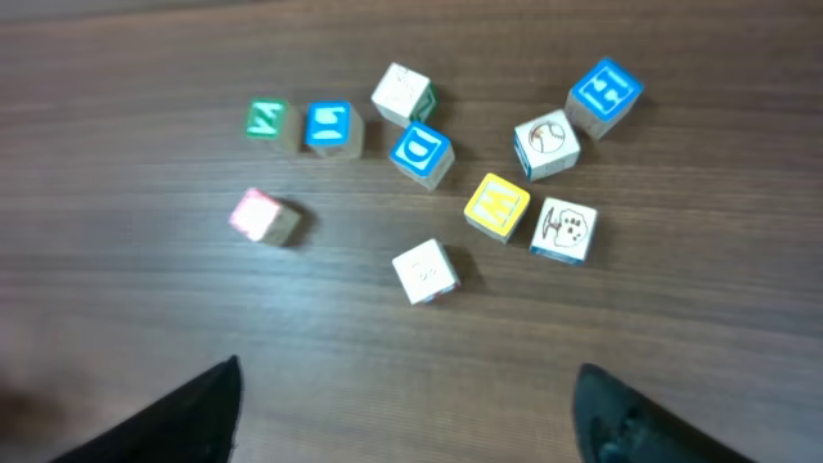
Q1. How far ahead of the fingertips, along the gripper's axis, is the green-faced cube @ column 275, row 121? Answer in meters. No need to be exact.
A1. about 0.23 meters

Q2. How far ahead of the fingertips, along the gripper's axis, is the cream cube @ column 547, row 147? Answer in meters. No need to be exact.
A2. about 0.18 meters

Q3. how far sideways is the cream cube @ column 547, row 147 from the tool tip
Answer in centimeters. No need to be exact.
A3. right 8 centimeters

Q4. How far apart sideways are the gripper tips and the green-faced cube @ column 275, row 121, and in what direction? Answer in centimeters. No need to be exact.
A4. left 10 centimeters

